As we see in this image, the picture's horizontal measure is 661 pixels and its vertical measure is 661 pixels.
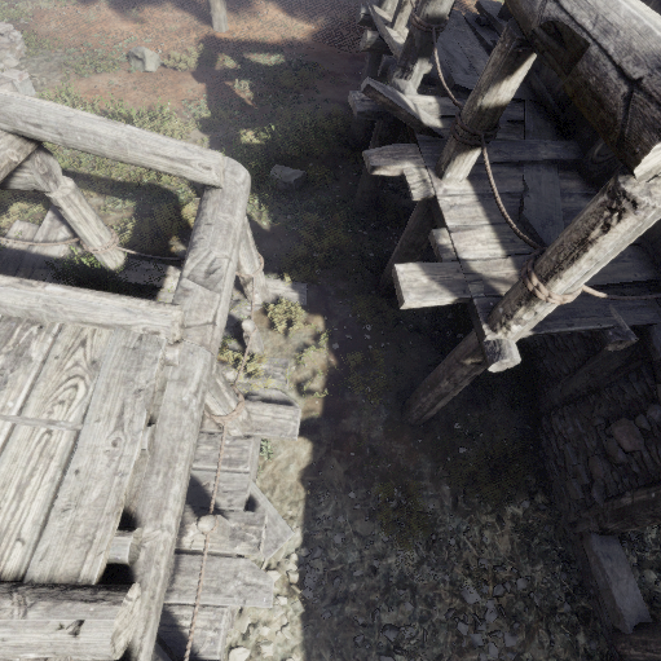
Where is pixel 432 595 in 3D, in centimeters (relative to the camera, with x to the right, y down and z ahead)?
(153, 398, 591)

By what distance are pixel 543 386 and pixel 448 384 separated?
7.82 feet

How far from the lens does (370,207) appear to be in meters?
8.81

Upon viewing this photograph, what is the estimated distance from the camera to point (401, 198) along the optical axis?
952 centimetres

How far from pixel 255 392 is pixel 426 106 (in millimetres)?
4920

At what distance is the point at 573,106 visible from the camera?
6197 mm

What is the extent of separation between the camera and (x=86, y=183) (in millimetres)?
9127

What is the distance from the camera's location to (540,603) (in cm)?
607

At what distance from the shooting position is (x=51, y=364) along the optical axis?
3.25 m

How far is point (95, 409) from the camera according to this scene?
3095mm

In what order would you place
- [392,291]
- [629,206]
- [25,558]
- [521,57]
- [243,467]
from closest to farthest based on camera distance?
[25,558], [629,206], [521,57], [243,467], [392,291]

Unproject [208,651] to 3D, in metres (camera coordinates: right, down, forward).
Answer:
(-1.34, 3.55, 4.34)

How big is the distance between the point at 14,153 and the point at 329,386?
4.85 meters

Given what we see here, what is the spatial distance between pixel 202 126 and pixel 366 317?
6907mm

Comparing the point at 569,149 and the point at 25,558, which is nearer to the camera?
the point at 25,558

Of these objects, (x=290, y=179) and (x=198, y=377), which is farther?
(x=290, y=179)

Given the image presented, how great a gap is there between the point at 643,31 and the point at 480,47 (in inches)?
244

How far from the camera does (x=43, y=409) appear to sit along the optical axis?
3.04 metres

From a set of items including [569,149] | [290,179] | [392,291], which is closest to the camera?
[569,149]

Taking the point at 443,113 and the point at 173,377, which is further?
the point at 443,113

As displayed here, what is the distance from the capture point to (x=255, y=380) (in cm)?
651

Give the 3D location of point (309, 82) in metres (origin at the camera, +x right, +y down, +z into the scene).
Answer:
(-0.56, -6.75, 11.84)

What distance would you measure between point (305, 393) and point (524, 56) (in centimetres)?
487
